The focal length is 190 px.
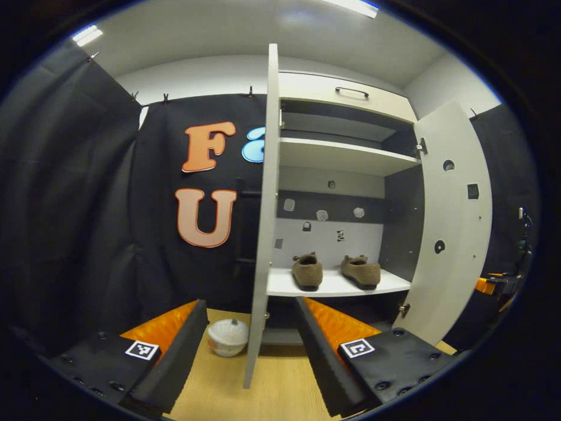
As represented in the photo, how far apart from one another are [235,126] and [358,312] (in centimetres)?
122.7

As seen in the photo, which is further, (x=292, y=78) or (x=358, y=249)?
(x=358, y=249)

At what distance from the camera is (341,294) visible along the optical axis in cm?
51.3

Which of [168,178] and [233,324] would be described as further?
[168,178]

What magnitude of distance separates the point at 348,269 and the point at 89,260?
109.1 cm

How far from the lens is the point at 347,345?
0.068 metres

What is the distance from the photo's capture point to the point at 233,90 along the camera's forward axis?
3.248 ft

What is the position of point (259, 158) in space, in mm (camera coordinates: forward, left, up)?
(951, 103, 306)

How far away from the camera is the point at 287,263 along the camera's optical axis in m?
0.809

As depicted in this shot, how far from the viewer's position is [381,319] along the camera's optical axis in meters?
0.593

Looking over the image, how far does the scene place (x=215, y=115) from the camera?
95.4 centimetres

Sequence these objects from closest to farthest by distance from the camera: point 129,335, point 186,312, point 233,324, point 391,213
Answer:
point 129,335, point 186,312, point 233,324, point 391,213

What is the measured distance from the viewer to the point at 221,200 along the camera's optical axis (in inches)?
36.38

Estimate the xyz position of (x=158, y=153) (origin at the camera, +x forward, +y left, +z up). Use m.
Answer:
(0.894, 0.688, 0.389)

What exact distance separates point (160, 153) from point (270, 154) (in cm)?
99.6

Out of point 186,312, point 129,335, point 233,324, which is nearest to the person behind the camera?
point 129,335

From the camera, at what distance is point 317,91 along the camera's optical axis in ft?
1.701

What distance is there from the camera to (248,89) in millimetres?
997

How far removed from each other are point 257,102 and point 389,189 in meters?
0.913

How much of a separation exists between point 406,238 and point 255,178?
769 millimetres

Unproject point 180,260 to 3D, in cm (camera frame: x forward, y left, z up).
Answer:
(92.1, 54.6, -31.5)

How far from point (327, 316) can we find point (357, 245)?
0.789 metres
